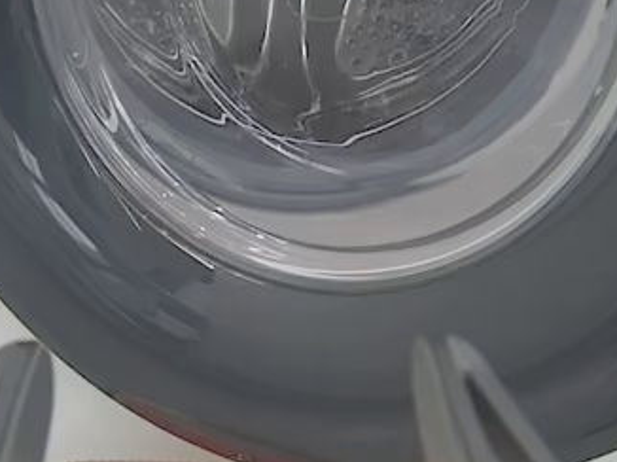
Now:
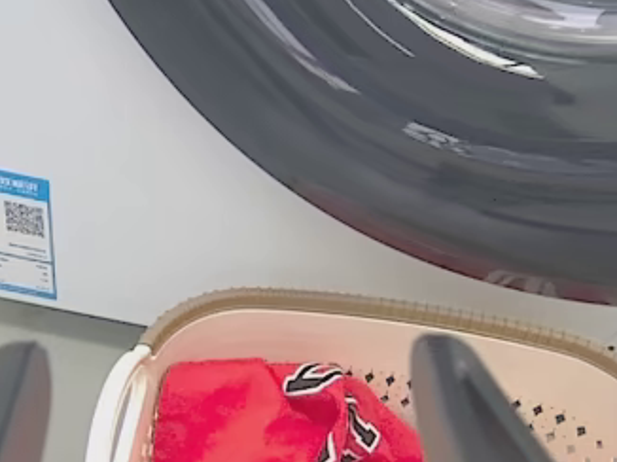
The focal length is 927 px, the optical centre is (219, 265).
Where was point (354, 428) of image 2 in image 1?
out of view
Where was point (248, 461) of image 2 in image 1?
out of view
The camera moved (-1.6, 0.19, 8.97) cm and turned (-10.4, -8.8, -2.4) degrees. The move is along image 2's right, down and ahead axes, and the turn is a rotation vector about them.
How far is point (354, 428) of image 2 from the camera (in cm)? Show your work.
Same point in image 1: out of view, so can't triangulate
Estimated depth ≈ 47.8 cm
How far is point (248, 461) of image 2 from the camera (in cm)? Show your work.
Same point in image 1: out of view, so can't triangulate
Estimated depth ≈ 47.7 cm
